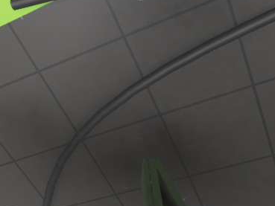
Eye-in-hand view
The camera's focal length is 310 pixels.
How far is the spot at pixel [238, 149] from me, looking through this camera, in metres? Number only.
0.199
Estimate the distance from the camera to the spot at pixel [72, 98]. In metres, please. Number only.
0.181
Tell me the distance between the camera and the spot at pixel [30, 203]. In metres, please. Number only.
0.233
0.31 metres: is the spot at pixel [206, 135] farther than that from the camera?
No
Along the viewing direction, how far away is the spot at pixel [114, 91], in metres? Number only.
0.178
